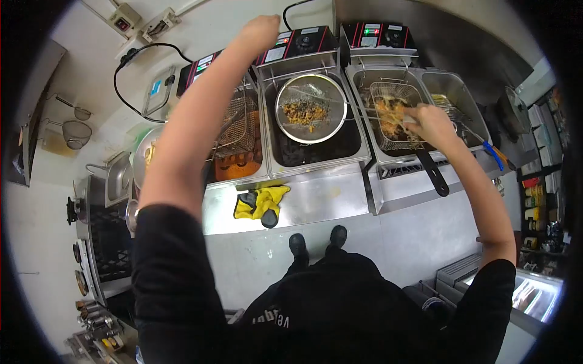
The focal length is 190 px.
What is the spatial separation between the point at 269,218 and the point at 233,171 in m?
0.21

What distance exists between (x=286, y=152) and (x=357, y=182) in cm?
25.7

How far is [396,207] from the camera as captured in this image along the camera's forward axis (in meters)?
0.61

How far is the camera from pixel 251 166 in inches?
24.41

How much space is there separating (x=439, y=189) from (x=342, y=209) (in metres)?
0.36

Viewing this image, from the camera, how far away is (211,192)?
67.2cm

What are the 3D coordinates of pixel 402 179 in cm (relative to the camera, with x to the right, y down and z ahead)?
(55.1, -5.3, 79.9)

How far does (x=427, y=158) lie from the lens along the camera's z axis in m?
0.37

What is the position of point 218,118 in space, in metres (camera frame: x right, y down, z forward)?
(-0.095, -0.094, 0.220)

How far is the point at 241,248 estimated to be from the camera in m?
1.49

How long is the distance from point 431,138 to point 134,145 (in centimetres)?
146.1

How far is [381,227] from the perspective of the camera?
1.27 metres

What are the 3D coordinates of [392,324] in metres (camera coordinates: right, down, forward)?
(0.714, 0.937, 0.906)

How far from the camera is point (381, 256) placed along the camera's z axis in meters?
1.28

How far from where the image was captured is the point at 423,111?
0.26 meters

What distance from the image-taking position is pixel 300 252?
4.365 feet
